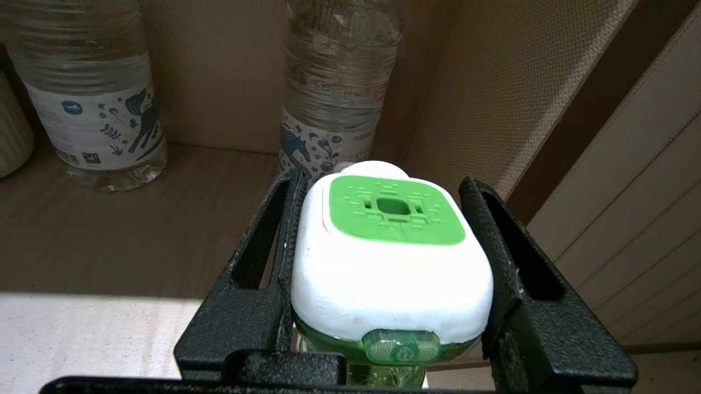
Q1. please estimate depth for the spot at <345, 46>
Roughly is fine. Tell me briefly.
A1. Maybe 19 centimeters.

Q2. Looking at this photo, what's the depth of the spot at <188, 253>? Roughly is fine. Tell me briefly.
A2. Depth: 23 centimeters.

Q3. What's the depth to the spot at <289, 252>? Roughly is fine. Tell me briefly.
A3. I'd say 9 centimeters.

